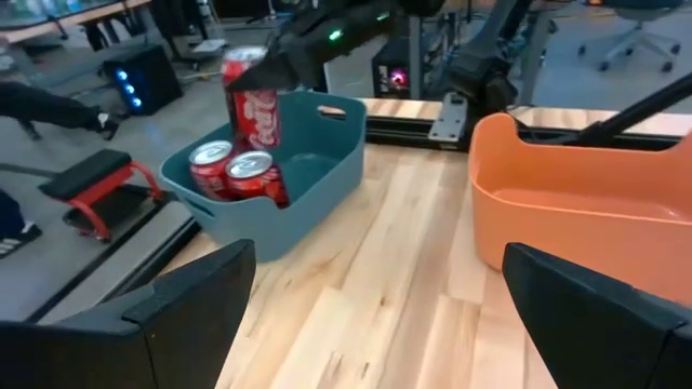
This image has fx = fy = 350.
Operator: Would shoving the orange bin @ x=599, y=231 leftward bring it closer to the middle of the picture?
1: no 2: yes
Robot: 2: yes
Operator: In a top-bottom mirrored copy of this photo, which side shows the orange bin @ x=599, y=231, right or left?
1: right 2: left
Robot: 1: right
